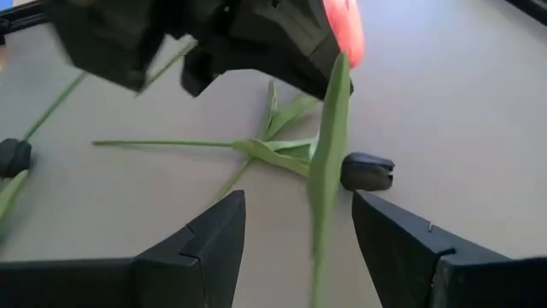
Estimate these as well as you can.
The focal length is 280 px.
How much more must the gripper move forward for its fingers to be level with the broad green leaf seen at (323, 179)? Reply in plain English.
Along where the gripper points, the separation between its tips and the broad green leaf seen at (323, 179) is 2.4 cm.
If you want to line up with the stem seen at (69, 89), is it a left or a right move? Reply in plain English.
Relative to the gripper, the stem seen at (69, 89) is on the left.
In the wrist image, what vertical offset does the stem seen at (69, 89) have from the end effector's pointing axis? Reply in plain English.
Looking through the wrist camera, the vertical separation between the gripper's forward line and the stem seen at (69, 89) is 0.5 cm up.
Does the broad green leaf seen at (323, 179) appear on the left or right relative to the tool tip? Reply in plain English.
To bring the tool in line with the broad green leaf seen at (323, 179), nudge it right.
